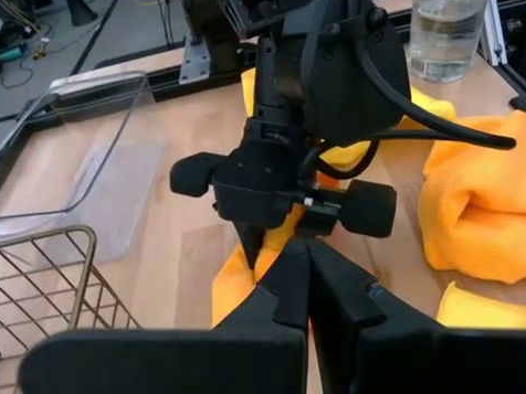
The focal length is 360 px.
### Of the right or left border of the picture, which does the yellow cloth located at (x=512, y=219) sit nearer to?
right

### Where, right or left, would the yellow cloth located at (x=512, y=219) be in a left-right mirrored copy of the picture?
left

